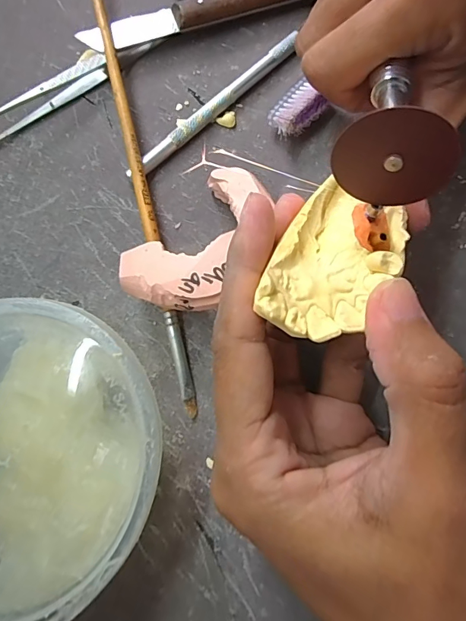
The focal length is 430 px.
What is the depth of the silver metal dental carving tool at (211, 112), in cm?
22.0
